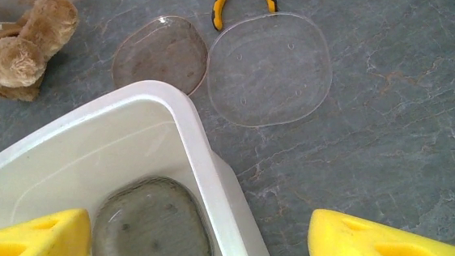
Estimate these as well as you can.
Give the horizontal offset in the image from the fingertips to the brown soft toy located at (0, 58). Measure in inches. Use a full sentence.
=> I need to move sideways to line up with the brown soft toy located at (0, 58), and the move is 9.9 in left.
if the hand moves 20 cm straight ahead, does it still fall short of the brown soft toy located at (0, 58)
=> yes
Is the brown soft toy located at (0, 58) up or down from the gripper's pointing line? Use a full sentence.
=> For pointing at the brown soft toy located at (0, 58), the required vertical shift in the tool frame is down.
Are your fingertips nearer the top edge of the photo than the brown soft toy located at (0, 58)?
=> No.
